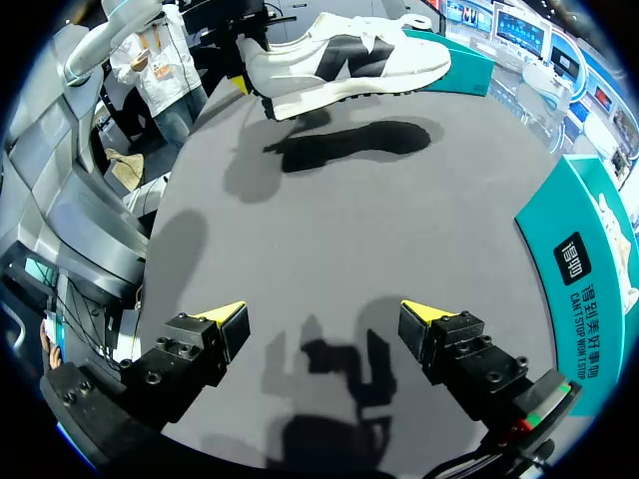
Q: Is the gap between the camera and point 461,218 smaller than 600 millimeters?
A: Yes
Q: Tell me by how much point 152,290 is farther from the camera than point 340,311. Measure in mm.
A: 33 millimeters
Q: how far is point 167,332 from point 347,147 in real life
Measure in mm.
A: 343 millimeters
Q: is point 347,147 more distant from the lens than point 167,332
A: Yes
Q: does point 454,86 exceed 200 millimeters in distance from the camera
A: Yes
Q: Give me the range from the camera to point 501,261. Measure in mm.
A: 204 millimeters
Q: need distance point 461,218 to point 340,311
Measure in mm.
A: 201 millimeters
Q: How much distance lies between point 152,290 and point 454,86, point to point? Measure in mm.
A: 833 millimeters
